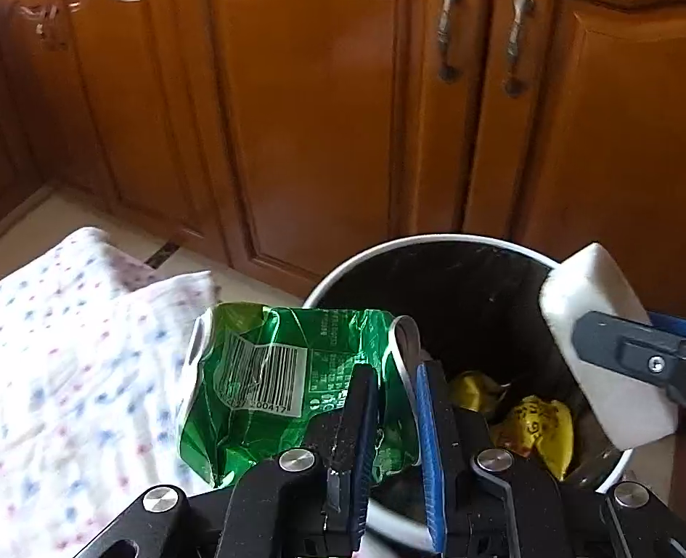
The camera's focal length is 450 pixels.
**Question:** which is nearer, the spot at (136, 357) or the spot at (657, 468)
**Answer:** the spot at (136, 357)

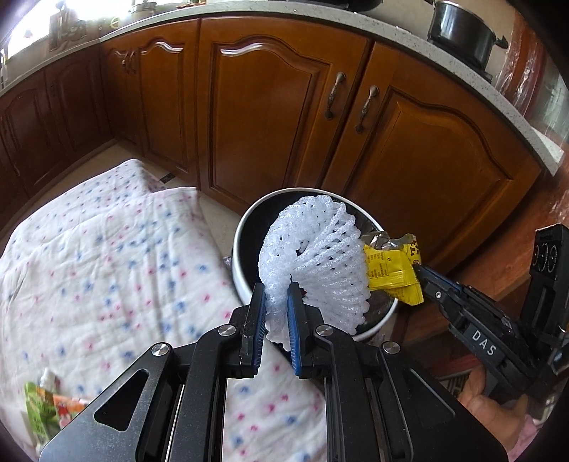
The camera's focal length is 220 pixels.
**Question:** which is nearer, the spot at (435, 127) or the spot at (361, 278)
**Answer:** the spot at (361, 278)

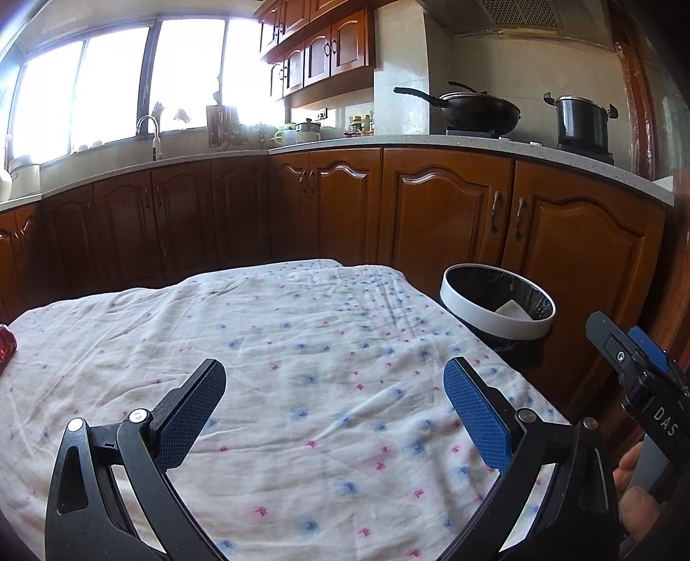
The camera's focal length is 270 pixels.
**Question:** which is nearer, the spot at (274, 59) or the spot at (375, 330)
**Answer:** the spot at (375, 330)

